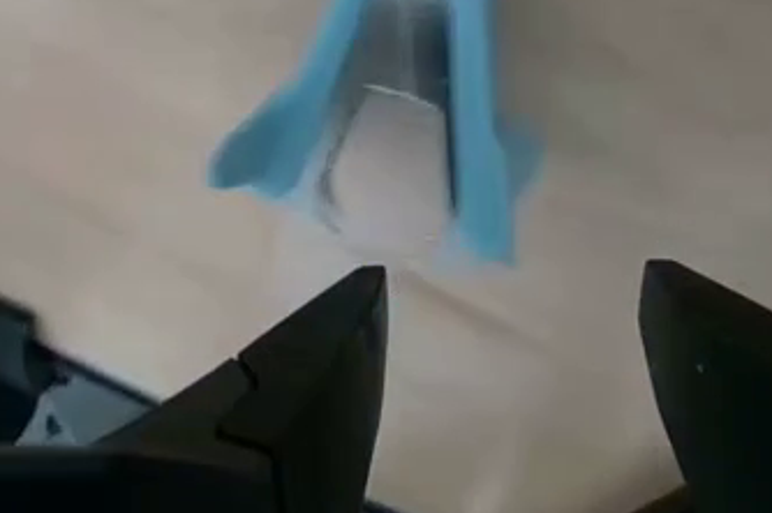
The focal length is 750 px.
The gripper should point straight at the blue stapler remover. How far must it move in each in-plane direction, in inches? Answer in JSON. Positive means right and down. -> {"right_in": -0.7, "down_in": -1.2}
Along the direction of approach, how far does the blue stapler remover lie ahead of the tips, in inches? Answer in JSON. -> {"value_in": 0.7}
